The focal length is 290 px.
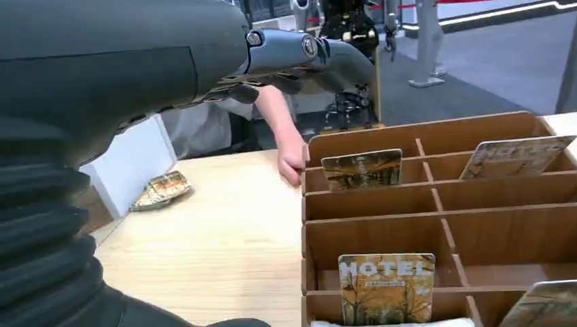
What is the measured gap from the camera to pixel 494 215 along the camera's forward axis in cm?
19.6

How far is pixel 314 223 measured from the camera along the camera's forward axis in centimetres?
21.8

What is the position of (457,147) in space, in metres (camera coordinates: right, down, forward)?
(0.146, -0.013, 0.248)

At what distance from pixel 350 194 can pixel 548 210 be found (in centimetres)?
13.0

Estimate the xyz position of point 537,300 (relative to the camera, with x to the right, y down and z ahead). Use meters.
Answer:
(0.127, 0.070, 0.144)

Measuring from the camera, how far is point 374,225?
8.37 inches

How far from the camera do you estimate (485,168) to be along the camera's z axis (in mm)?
202

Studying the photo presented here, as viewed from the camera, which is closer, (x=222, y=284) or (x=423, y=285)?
(x=423, y=285)

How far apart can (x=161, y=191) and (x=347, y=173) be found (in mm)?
377

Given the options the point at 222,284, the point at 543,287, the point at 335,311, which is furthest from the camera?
the point at 222,284

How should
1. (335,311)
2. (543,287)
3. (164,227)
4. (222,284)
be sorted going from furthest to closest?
(164,227)
(222,284)
(335,311)
(543,287)

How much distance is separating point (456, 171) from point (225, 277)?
248 mm

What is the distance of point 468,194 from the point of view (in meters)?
0.216

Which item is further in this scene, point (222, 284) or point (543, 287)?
point (222, 284)

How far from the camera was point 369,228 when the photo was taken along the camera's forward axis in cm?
21.5

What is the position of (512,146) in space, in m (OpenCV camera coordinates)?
(0.141, -0.011, 0.180)

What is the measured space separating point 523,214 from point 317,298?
0.150 m

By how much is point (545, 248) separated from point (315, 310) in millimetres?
172

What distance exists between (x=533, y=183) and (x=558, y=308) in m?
0.090

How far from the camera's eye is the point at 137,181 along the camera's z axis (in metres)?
0.516

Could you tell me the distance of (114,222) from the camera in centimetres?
46.2

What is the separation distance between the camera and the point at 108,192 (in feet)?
1.484

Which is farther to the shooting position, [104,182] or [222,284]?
[104,182]
